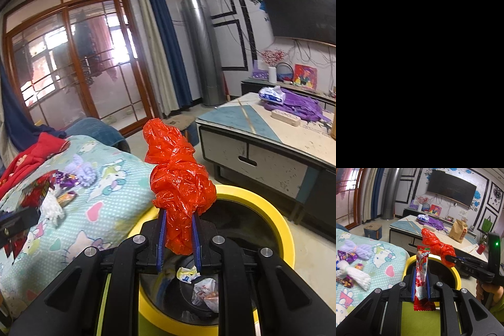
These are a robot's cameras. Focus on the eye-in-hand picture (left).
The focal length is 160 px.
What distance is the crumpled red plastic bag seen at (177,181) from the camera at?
11.8 centimeters
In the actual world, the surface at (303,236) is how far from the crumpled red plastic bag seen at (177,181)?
84.4 centimeters
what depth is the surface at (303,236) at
51.5 centimeters
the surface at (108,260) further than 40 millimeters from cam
yes
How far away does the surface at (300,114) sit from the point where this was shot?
57.1 centimeters
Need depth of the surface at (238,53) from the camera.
162.5 centimeters
